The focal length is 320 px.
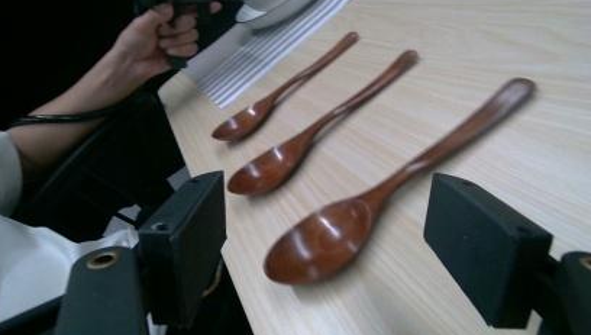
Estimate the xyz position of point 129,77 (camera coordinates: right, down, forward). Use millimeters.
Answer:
(-236, -128, 446)

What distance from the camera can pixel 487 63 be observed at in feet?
0.699

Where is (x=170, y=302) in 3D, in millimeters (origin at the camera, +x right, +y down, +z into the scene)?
(-28, 30, 69)

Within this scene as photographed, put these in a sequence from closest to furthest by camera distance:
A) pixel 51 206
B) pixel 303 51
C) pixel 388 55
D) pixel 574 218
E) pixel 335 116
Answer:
pixel 574 218 < pixel 335 116 < pixel 388 55 < pixel 303 51 < pixel 51 206

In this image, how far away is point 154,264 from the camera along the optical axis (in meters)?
0.067

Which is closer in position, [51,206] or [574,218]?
[574,218]

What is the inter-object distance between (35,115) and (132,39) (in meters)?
0.185

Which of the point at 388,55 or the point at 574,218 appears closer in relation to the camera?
the point at 574,218

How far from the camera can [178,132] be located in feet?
1.381

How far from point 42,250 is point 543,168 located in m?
0.421

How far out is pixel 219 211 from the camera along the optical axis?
93 millimetres

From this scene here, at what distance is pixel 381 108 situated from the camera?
240 millimetres

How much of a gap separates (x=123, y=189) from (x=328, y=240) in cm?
47.3

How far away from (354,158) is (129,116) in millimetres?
396

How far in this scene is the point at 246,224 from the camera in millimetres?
232

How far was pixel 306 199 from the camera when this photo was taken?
0.713 feet

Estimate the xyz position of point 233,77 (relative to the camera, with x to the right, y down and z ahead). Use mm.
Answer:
(-88, -128, 449)

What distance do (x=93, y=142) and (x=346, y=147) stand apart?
42.7 cm

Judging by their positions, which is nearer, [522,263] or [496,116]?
[522,263]

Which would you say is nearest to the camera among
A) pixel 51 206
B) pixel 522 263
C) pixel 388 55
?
pixel 522 263

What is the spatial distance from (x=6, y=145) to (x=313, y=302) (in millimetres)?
492

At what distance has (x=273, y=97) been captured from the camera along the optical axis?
1.045 ft

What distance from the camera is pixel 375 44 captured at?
305 mm
